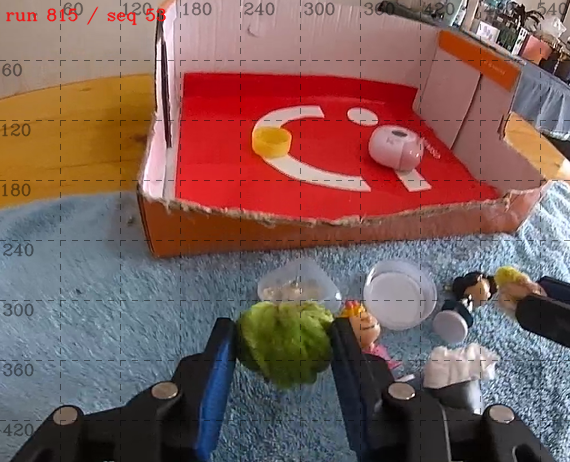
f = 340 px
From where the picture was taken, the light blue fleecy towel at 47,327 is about 14 cm away.
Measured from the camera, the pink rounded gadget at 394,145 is 25 cm away.
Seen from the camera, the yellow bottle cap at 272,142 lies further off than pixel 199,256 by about 8 cm.
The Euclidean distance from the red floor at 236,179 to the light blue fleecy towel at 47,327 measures 15 cm.
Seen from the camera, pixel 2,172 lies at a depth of 22 cm.
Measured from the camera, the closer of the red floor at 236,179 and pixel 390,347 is pixel 390,347.
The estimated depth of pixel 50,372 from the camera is 12 cm.
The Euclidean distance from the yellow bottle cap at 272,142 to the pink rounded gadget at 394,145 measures 10 cm.
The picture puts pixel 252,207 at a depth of 21 cm.
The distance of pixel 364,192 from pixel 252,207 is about 8 cm.
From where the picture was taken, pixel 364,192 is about 24 cm away.
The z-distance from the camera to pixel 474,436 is 6 cm.
